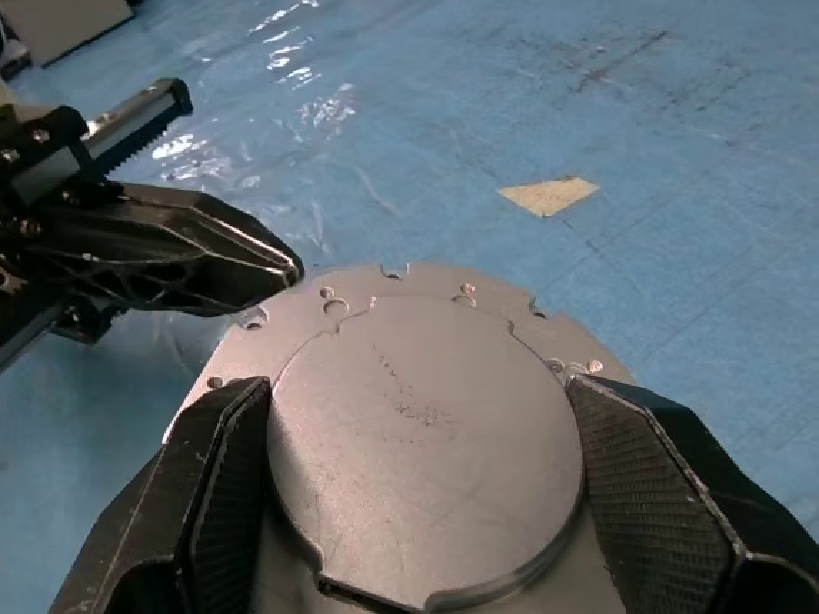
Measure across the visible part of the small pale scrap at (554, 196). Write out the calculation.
True span ≈ 2.9 cm
Opposite edges: (516, 204), (597, 188)
Apparent span = √((597 - 516)² + (204 - 188)²) = 83 px
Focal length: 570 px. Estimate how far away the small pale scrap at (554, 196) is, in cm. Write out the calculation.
Distance = focal length × true span / apparent span = 570 × 2.9 / 83 = 19.9 cm
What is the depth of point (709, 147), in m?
0.198
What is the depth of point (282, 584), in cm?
8.3
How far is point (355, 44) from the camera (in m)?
0.370
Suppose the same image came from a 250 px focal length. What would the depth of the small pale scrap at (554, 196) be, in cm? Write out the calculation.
Distance = focal length × true span / apparent span = 250 × 2.9 / 83 = 8.7 cm
